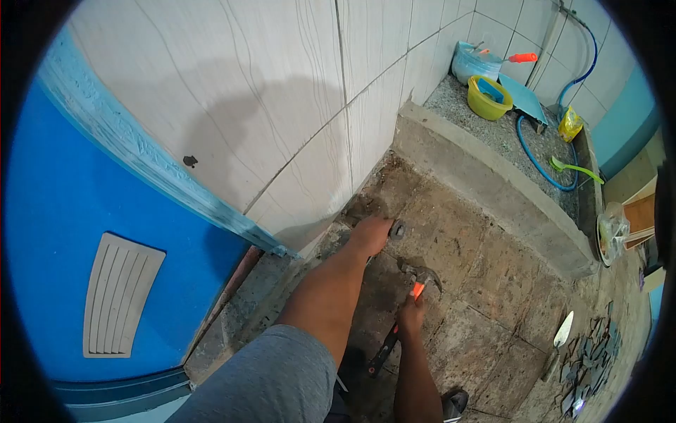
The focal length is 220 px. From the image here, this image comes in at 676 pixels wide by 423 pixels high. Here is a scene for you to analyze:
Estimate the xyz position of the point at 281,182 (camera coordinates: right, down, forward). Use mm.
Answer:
(-82, -45, 300)

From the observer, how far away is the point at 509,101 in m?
0.653

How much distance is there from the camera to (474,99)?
2.206ft

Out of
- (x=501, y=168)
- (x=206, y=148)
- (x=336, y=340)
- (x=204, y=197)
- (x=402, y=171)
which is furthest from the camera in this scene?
(x=402, y=171)

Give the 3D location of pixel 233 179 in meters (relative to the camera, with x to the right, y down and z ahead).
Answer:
(-0.116, -0.037, 0.216)

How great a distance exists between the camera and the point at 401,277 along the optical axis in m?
0.616

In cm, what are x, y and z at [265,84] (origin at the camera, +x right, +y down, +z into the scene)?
(-7.2, -12.5, 17.5)

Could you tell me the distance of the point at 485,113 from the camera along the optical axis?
68.1cm

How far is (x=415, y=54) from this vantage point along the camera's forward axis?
0.420 m

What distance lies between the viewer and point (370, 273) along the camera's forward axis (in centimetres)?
63.4

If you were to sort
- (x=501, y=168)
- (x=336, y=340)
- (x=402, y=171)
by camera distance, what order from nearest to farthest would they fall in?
(x=336, y=340)
(x=501, y=168)
(x=402, y=171)

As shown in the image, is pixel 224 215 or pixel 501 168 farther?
pixel 501 168

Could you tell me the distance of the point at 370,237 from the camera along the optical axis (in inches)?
18.43

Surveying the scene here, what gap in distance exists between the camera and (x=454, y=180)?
0.664 meters

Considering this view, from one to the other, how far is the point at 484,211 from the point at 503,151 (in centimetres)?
27.8

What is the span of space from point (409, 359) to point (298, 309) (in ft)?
1.112

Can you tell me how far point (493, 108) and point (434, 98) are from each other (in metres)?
0.270

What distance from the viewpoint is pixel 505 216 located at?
579 mm

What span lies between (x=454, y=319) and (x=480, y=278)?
160mm

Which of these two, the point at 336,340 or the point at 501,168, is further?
the point at 501,168

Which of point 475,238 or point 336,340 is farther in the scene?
point 475,238

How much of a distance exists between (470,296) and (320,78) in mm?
702

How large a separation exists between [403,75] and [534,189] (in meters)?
0.490
